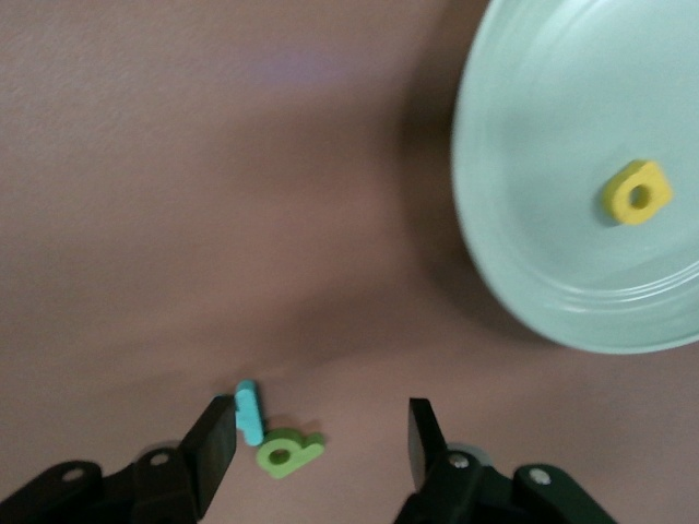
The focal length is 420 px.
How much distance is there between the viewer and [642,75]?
0.174 metres

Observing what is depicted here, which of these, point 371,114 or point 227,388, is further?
point 227,388

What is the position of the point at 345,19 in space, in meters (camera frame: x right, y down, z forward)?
(-0.002, -0.091, 0.156)

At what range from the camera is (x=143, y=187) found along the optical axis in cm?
16.8

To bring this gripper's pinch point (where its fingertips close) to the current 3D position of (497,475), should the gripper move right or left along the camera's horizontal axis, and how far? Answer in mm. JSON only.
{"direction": "right", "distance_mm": 50}

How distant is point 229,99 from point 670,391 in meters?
0.285

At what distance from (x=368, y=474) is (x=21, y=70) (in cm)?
24.5

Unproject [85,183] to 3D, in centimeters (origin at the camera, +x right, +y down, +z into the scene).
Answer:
(-10.5, -3.1, 16.5)

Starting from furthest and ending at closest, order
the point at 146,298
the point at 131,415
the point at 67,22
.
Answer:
the point at 131,415
the point at 146,298
the point at 67,22

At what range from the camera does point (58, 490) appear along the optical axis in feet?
0.324

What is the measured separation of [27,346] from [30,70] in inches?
4.55

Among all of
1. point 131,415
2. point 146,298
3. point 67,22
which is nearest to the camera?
point 67,22

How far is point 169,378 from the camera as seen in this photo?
20.1 cm

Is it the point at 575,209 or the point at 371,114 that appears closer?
the point at 371,114

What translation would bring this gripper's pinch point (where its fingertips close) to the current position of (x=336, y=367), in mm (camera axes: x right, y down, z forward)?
(3, -8, 47)

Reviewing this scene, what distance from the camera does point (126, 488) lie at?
0.108 meters

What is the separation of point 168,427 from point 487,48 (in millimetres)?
220

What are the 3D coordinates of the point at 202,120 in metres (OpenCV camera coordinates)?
(-0.058, -0.055, 0.162)

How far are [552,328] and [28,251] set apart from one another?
0.734 ft

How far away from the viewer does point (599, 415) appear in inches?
9.71

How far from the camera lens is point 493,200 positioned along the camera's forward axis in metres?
0.180

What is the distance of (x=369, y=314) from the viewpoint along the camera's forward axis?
0.202 meters

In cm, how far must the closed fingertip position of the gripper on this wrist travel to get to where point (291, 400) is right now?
5.5

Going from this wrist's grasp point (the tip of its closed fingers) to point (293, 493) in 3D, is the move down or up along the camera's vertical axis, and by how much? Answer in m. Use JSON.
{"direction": "down", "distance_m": 0.071}

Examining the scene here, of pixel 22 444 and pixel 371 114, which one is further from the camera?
pixel 22 444

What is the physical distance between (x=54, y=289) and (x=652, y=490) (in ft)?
1.207

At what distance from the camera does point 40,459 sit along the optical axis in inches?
8.19
